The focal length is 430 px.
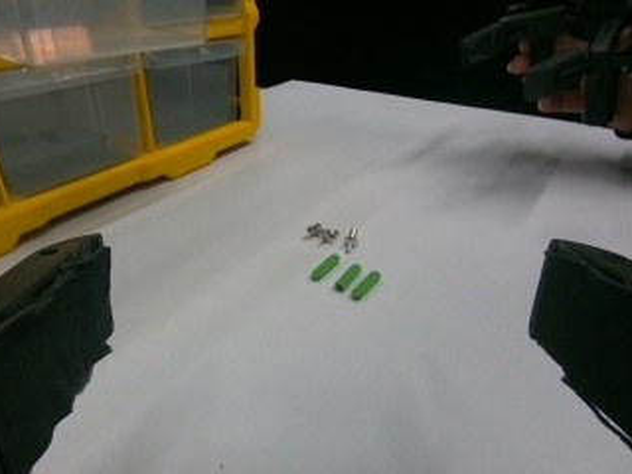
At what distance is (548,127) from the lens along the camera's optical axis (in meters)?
0.546

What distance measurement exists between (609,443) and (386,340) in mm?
94

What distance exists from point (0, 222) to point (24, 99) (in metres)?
0.078

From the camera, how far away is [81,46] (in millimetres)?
267

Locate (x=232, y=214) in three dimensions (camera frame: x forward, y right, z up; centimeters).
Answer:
(31.7, -6.3, 1.7)

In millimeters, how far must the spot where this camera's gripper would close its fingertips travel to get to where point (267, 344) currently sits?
108

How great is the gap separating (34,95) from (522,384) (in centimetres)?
31.8

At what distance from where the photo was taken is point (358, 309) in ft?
0.774

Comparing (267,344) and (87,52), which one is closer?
(267,344)

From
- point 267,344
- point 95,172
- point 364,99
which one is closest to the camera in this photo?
point 267,344

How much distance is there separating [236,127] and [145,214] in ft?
0.502

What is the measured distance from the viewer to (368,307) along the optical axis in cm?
23.8

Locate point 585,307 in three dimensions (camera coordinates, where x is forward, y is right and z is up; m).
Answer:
(0.083, 0.049, -0.013)

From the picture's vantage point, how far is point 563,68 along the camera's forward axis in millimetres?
308

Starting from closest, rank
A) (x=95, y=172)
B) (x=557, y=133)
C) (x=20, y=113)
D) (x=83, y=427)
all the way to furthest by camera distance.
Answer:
(x=83, y=427) → (x=20, y=113) → (x=95, y=172) → (x=557, y=133)

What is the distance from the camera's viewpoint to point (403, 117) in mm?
563

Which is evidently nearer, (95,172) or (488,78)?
(95,172)

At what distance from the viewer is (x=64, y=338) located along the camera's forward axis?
68 millimetres

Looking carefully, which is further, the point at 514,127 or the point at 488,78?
the point at 488,78

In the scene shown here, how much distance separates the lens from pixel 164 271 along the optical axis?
0.251 meters

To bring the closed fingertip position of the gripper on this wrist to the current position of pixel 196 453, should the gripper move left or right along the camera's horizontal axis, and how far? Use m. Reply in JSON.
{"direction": "left", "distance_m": 0.046}

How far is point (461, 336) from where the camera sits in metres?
0.223

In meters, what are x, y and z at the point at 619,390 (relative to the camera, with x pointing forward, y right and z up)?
(0.077, 0.052, -0.026)

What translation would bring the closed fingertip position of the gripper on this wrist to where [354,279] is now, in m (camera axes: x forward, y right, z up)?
(0.145, 0.022, -0.019)

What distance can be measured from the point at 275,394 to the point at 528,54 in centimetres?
37.4

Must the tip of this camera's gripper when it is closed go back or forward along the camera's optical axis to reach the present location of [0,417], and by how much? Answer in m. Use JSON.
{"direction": "back", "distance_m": 0.059}
